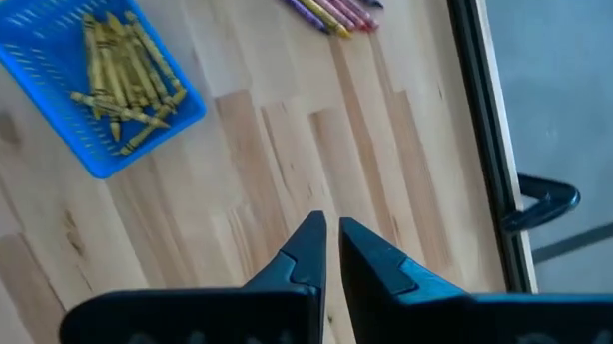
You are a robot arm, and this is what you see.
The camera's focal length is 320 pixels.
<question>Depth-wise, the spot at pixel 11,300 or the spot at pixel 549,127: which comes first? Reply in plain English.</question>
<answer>The spot at pixel 11,300 is nearer.</answer>
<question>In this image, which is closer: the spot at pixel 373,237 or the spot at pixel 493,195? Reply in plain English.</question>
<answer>That would be the spot at pixel 373,237.</answer>
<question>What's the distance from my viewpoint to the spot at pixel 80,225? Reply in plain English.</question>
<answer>It's 0.335 m away.</answer>
